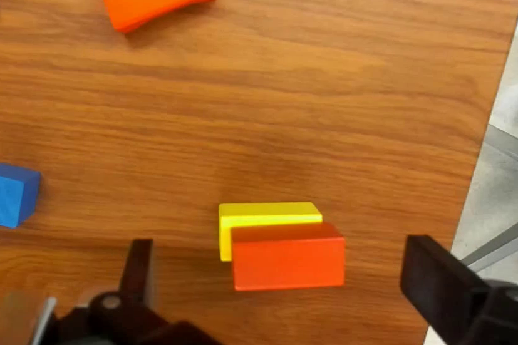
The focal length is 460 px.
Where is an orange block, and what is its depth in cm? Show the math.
Location: (287, 256)
Endpoints: (232, 259), (344, 253)
Span in pixels = √((344 − 232)² + (259 − 253)²) = 112 px
Actual span ≈ 6.3 cm
Depth = focal length × actual span / span in pixels = 460 × 6.3 / 112 = 25.9 cm
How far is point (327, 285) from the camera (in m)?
0.268
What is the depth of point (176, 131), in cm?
29.9
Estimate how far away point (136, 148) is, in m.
0.302
